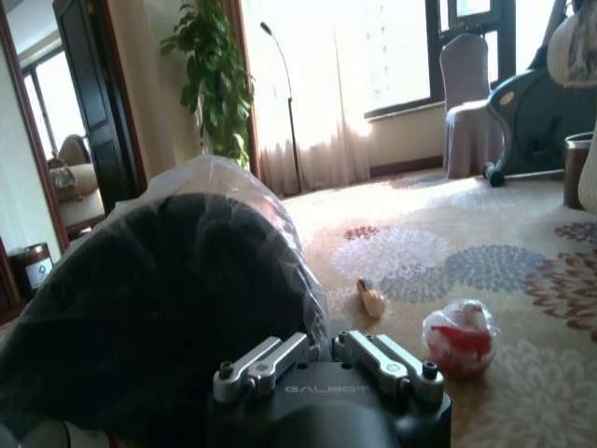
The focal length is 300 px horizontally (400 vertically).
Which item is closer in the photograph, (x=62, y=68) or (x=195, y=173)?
(x=195, y=173)

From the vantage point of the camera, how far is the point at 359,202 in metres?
2.496

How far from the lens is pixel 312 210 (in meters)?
2.588

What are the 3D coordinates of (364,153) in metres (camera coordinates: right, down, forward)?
(0.682, -0.607, 3.231)

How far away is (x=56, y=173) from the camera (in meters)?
3.846

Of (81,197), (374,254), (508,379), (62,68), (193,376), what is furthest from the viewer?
(62,68)

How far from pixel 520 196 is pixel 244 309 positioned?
2.055m

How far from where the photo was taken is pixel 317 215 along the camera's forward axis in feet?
7.914

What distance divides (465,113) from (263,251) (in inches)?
105.75

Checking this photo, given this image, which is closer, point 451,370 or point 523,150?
point 451,370

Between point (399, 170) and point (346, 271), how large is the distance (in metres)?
2.036

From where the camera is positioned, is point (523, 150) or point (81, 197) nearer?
point (523, 150)

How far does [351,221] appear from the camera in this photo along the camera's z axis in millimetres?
2053

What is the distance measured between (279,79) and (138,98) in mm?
1476

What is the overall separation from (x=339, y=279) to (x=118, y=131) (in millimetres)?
2847

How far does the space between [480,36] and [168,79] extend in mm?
2952

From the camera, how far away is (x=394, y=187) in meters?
2.672

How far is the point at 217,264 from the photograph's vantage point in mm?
193

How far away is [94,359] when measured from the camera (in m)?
0.180

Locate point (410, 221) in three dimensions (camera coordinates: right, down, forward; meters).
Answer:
(0.657, -0.035, 1.797)

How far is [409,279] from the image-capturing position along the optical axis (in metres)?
1.216

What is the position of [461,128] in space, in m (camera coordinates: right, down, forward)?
(1.296, -0.610, 2.426)

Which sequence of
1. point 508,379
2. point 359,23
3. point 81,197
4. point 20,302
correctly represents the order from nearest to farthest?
1. point 508,379
2. point 20,302
3. point 359,23
4. point 81,197
